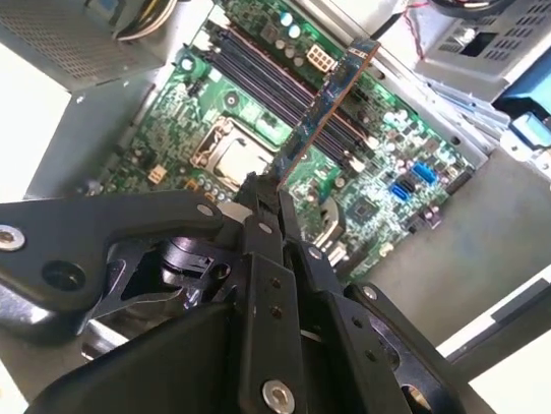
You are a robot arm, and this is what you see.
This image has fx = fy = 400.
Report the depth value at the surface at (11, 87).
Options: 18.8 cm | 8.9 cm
18.8 cm
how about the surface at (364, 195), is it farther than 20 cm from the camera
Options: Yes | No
Yes
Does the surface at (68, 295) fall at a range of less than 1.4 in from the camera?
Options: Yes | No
No
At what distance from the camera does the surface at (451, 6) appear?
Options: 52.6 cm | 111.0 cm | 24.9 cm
24.9 cm
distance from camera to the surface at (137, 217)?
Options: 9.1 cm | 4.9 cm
9.1 cm
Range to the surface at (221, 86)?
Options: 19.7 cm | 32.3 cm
32.3 cm
